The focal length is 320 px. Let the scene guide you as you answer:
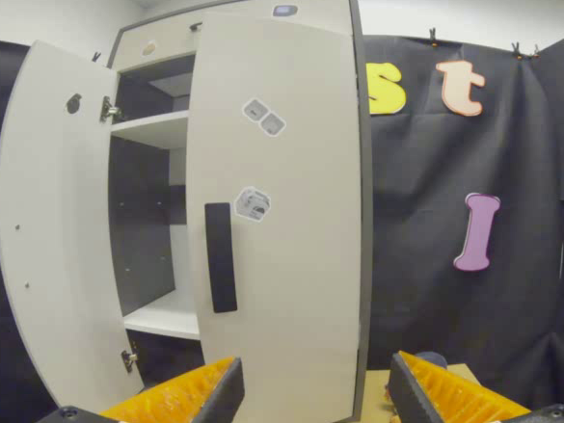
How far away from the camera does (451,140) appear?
0.908m

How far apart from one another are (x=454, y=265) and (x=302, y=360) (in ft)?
2.317

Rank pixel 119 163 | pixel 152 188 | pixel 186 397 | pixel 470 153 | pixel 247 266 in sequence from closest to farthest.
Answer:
pixel 186 397 → pixel 247 266 → pixel 119 163 → pixel 152 188 → pixel 470 153

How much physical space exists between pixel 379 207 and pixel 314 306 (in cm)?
60.4

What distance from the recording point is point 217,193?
15.71 inches

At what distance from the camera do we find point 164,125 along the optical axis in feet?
1.806

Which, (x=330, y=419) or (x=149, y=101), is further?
(x=149, y=101)

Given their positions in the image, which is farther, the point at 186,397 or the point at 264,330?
the point at 264,330

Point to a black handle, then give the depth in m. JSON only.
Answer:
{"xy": [219, 256], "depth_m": 0.389}

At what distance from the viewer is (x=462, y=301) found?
887 mm

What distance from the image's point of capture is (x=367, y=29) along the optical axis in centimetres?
101.3

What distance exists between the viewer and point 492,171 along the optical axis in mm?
861

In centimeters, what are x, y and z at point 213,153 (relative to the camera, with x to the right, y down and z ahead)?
(-9.0, -8.7, 39.3)

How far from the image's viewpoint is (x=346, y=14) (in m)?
0.466

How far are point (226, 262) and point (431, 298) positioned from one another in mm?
817

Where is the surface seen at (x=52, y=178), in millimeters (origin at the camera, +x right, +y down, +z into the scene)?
(-376, -71, 398)

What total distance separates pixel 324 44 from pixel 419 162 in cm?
64.3

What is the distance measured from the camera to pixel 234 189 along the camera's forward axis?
0.407 meters
